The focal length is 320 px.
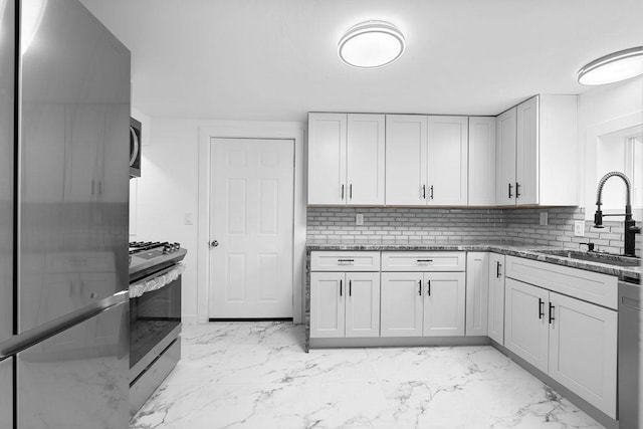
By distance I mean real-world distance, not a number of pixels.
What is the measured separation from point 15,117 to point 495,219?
3842mm

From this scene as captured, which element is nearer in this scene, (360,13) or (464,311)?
(360,13)

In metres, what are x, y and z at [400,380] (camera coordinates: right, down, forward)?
(0.56, 1.18, 2.27)

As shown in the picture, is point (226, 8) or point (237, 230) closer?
point (226, 8)

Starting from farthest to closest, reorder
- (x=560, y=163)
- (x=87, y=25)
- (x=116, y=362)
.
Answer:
1. (x=560, y=163)
2. (x=116, y=362)
3. (x=87, y=25)

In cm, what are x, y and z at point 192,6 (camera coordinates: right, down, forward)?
(-63, -102, 156)

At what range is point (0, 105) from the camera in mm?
719

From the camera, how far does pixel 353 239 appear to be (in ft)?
11.3

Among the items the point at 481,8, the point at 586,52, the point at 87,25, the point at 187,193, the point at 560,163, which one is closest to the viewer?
the point at 87,25

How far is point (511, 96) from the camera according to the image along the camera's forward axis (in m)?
2.68

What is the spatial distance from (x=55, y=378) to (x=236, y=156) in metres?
2.78

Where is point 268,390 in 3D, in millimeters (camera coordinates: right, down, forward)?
(-352, 1174, 2123)

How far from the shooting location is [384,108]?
2.98 m

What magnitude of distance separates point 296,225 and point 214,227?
0.89 meters

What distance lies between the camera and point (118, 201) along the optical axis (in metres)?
1.17

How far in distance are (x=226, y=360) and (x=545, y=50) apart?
309 centimetres

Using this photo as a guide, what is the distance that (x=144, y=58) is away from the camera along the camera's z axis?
206cm

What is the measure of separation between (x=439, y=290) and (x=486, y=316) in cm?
49

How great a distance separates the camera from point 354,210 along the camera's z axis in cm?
344

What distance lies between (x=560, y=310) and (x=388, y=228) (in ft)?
5.51

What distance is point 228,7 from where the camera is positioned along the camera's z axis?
1562mm

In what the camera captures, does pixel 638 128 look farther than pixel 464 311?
No

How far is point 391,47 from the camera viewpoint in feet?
5.73
